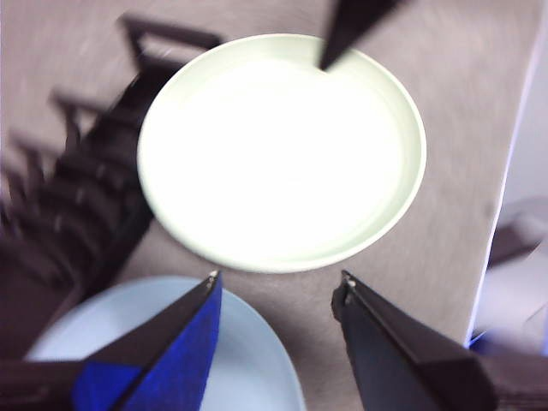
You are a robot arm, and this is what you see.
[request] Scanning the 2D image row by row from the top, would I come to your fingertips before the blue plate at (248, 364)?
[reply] Yes.
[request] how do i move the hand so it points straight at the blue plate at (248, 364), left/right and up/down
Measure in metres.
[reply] Roughly 0.022m left and 0.126m down.
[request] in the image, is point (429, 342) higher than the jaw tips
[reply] No.
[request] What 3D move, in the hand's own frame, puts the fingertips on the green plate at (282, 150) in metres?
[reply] Roughly 0.002m right, 0.004m up and 0.195m forward.
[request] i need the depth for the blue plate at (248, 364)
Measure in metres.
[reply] Roughly 0.270m from the viewpoint.
